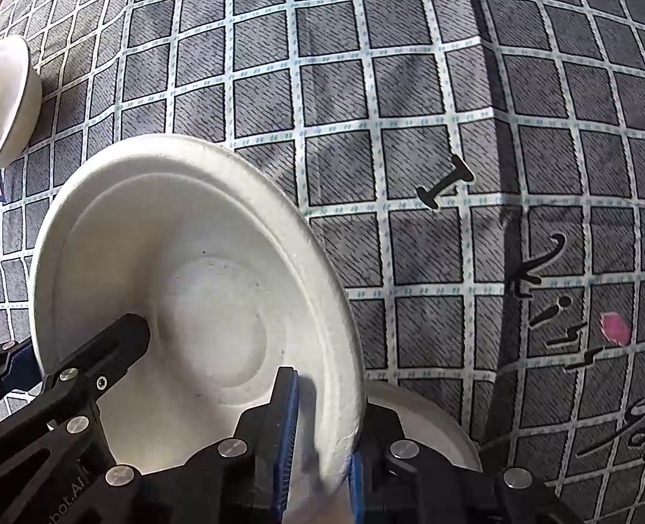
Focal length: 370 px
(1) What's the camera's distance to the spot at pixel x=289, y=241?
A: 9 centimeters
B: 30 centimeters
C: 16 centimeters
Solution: A
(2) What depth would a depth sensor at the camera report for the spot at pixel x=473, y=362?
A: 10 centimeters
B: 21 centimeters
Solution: B
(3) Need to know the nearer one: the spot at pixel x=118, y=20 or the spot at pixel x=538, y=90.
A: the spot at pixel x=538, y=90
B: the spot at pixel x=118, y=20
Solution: A
